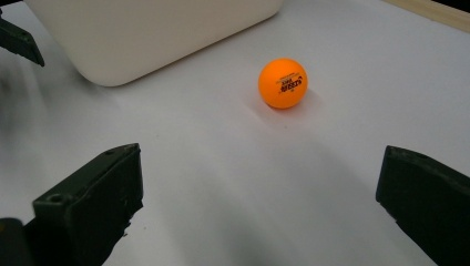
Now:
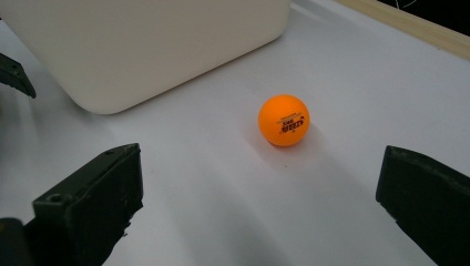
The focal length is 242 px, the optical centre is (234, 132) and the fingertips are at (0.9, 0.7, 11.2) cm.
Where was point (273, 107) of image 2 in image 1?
[272, 69]
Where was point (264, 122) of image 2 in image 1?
[263, 84]
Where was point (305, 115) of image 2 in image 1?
[303, 76]
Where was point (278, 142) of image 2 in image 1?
[277, 104]
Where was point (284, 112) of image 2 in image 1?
[283, 72]
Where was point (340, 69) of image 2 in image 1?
[337, 41]
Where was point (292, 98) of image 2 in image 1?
[290, 60]
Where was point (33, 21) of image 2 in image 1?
out of view
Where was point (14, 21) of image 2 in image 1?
out of view
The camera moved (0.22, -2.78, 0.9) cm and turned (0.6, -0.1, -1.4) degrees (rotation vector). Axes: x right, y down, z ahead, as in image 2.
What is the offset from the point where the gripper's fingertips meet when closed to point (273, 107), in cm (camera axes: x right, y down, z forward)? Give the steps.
In image 1: (272, 69)
Lens distortion: small
Without the rotation = (272, 69) rotated by (-0.6, 0.1, 1.4) degrees = (274, 73)
Parallax in y = 73 - 107 = -34 px
Pixels from centre = 73 - 132 = -59 px
Depth = (focal length * move down - pixels from centre * move ahead) / parallax = (242 * (-2.78) - (-59) * 0.9) / (-34) = (-672.76 - (-53.1)) / (-34) = -619.66 / (-34) = 18.2 cm
Right of the camera = (x - centre x) * depth / focal length = (273 - 234) * 18.2 / 242 = 2.9 cm
Down from the camera = (y - centre y) * depth / focal length = (107 - 132) * 18.2 / 242 = -1.9 cm
Offset = (right, down, depth) - fingertips = (2.9, -1.9, 18.2) - (0.9, 0.7, 11.2) = (2.0, -2.6, 7.0) cm
Would the fingertips close on that exact spot? no
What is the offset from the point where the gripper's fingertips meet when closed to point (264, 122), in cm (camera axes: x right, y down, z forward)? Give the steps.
In image 1: (263, 84)
Lens distortion: small
Without the rotation = (263, 84) rotated by (-0.6, 0.1, 1.4) degrees = (265, 87)
Parallax in y = 87 - 122 = -35 px
Pixels from centre = 87 - 132 = -45 px
Depth = (focal length * move down - pixels from centre * move ahead) / parallax = (242 * (-2.78) - (-45) * 0.9) / (-35) = (-672.76 - (-40.5)) / (-35) = -632.26 / (-35) = 18.1 cm
Right of the camera = (x - centre x) * depth / focal length = (264 - 234) * 18.1 / 242 = 2.2 cm
Down from the camera = (y - centre y) * depth / focal length = (122 - 132) * 18.1 / 242 = -0.7 cm
Offset = (right, down, depth) - fingertips = (2.2, -0.7, 18.1) - (0.9, 0.7, 11.2) = (1.3, -1.4, 6.9) cm
Would the fingertips close on that exact spot? no
